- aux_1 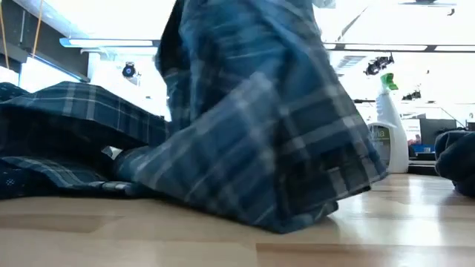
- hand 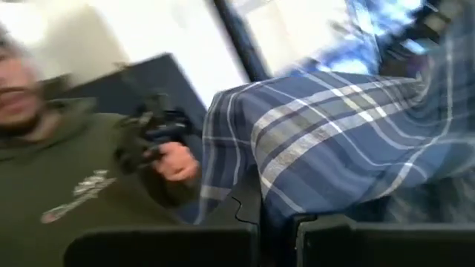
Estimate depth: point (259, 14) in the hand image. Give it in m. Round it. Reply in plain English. Point (259, 14) in the hand image appears at a camera distance of 2.9 m.
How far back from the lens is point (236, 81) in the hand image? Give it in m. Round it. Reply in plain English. Measured from the camera, point (236, 81) in the hand image is 3.2 m away.
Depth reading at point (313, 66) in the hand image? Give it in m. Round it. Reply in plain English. Seen from the camera, point (313, 66) in the hand image lies at a depth of 3.0 m.
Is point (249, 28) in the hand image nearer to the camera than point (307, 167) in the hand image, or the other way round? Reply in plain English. Measured from the camera, the closer of point (307, 167) in the hand image and point (249, 28) in the hand image is point (307, 167) in the hand image.
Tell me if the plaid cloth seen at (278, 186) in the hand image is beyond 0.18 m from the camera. No.
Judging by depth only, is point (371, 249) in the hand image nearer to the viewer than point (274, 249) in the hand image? Yes.
